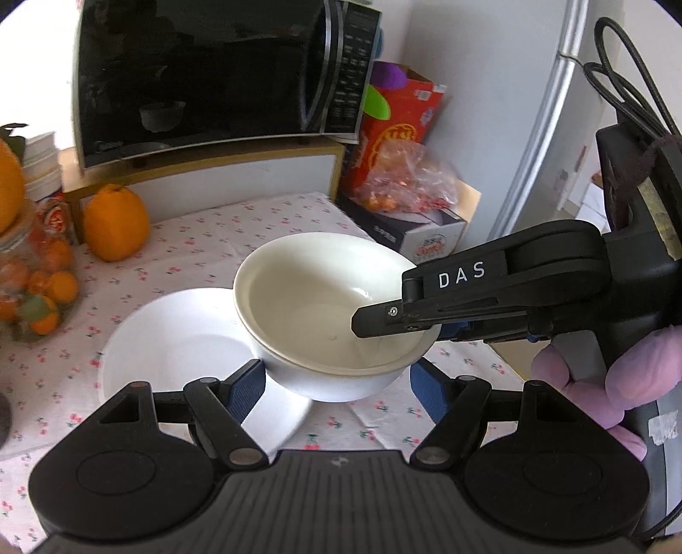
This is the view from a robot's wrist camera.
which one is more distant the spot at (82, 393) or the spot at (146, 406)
Probably the spot at (82, 393).
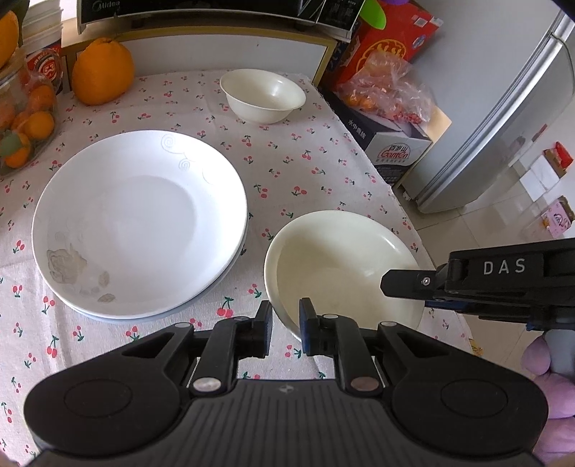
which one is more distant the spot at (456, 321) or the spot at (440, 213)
Probably the spot at (440, 213).
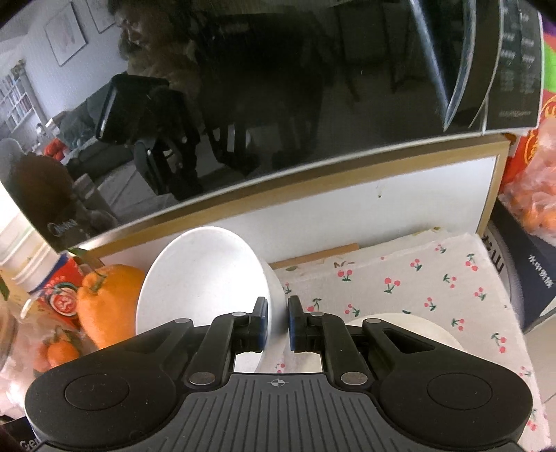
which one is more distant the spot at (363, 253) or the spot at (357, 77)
Probably the spot at (363, 253).
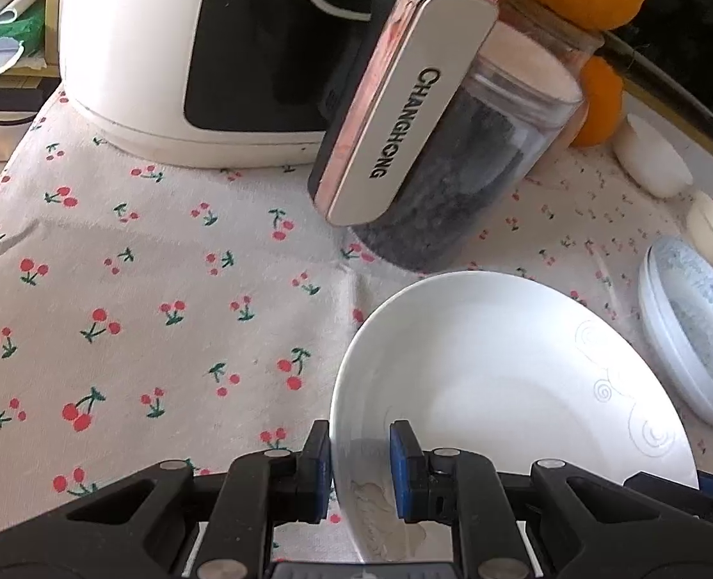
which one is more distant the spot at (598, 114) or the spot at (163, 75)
Probably the spot at (598, 114).
